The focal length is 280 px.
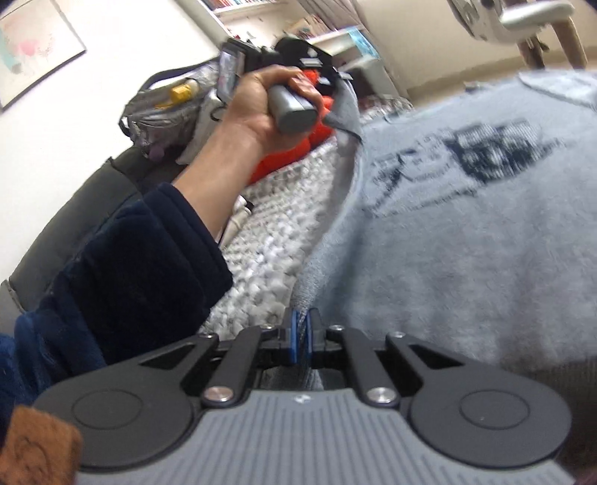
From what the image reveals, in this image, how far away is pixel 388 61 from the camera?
175.1cm

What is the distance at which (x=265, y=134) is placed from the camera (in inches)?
9.00

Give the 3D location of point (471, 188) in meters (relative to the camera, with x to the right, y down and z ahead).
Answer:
(0.147, -0.051, 0.202)

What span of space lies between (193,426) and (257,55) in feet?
1.048

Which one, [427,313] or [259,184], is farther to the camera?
[259,184]

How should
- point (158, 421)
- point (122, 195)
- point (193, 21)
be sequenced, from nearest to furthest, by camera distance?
1. point (158, 421)
2. point (122, 195)
3. point (193, 21)

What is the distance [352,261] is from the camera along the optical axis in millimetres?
237

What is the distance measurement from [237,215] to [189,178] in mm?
377

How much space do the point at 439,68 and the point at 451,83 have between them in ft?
0.485

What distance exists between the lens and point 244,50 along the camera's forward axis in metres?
0.241

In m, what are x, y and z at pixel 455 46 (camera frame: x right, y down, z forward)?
(1.157, -1.507, 1.410)

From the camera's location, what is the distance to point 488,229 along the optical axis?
0.537 feet

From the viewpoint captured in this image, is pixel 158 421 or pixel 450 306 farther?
pixel 450 306

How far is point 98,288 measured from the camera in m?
0.157

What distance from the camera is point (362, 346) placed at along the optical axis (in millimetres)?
81

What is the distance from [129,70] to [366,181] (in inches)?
51.00

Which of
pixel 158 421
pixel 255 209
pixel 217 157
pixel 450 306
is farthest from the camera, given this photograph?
pixel 255 209

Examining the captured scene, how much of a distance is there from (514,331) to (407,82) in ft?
7.758

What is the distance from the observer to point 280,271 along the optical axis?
296mm

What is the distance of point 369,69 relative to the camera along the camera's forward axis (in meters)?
0.692

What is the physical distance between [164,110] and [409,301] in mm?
819

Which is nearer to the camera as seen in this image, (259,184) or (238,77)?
(238,77)

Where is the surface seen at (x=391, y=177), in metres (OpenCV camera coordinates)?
(0.105, -0.080, 0.299)
